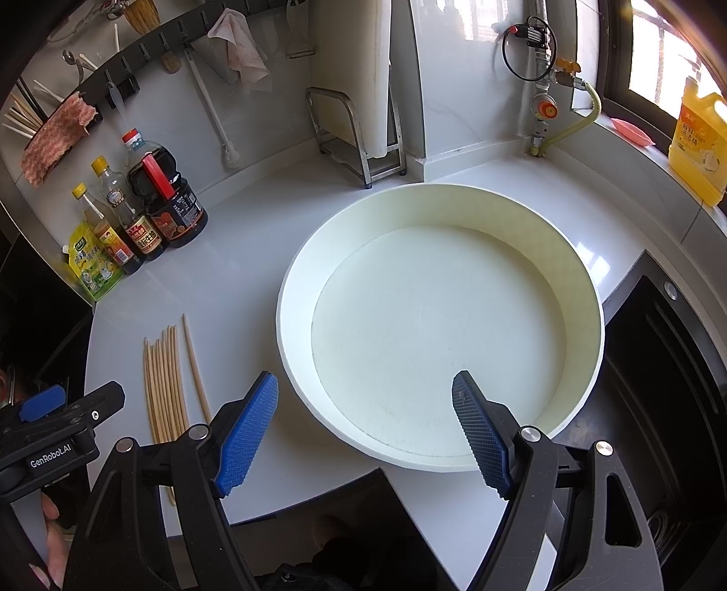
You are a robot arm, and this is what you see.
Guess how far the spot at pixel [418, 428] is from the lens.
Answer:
about 21.3 cm
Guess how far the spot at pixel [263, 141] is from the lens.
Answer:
about 48.3 cm
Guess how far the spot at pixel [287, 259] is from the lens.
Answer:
about 37.9 cm
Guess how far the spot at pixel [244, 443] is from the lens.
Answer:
about 7.8 cm
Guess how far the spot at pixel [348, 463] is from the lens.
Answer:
about 22.7 cm
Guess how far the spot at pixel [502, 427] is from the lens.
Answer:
about 7.4 cm
